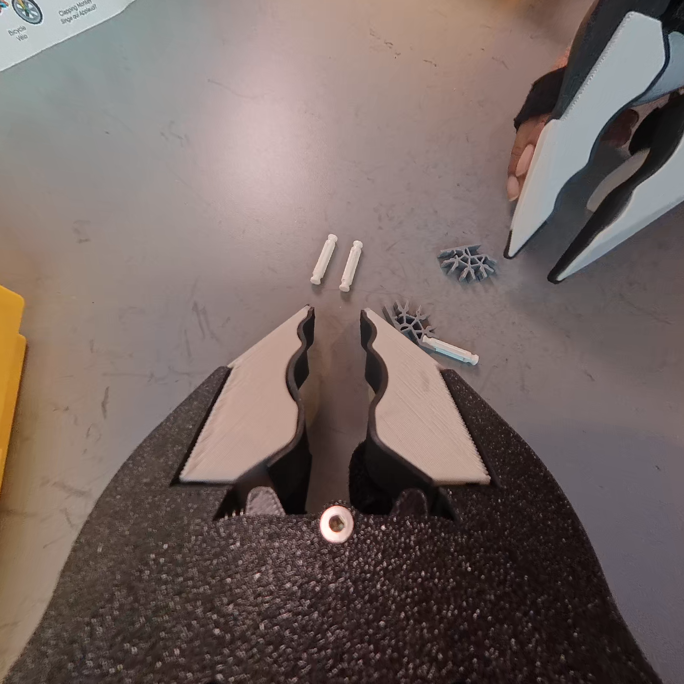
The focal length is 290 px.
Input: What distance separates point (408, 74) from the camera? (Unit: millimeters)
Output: 231 mm
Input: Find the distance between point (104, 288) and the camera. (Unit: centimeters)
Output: 15.5 cm
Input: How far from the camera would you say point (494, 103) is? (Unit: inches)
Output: 9.1 in
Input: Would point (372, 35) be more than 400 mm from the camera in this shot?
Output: no
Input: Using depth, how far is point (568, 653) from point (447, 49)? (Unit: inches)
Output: 14.3 in
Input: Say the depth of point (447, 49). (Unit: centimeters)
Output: 24.5 cm
